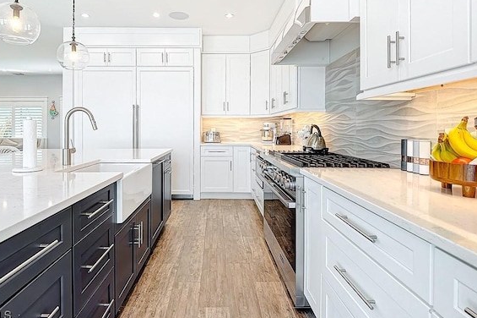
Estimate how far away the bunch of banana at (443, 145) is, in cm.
121.9
